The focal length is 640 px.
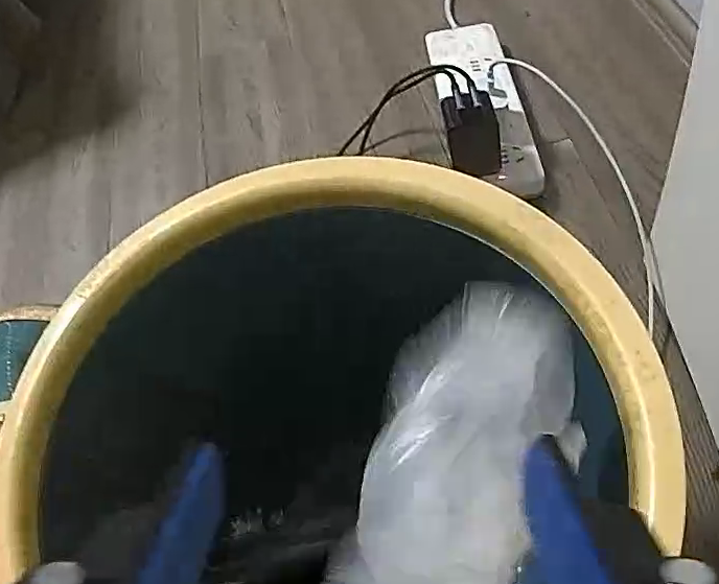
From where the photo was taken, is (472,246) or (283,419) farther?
(283,419)

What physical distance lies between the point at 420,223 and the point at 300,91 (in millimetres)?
476

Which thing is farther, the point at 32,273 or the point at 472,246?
the point at 32,273

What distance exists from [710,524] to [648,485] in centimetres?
28.2

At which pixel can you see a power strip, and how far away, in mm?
(448, 48), 625 mm

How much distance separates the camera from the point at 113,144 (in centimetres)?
71.6

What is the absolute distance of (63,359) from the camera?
0.824 ft

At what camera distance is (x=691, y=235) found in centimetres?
37.8

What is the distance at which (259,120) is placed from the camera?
675mm

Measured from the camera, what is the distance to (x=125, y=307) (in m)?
0.27

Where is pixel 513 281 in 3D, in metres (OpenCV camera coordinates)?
(0.060, -0.004, 0.245)

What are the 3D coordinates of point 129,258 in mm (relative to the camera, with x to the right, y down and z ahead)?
(-99, -14, 264)

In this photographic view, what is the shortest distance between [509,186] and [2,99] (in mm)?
727

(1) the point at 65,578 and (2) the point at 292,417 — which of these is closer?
(1) the point at 65,578

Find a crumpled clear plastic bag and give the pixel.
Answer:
(455, 491)

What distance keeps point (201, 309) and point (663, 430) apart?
7.96 inches

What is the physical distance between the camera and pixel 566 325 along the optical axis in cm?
22.8

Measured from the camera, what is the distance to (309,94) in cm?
67.7

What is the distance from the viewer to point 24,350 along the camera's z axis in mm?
299
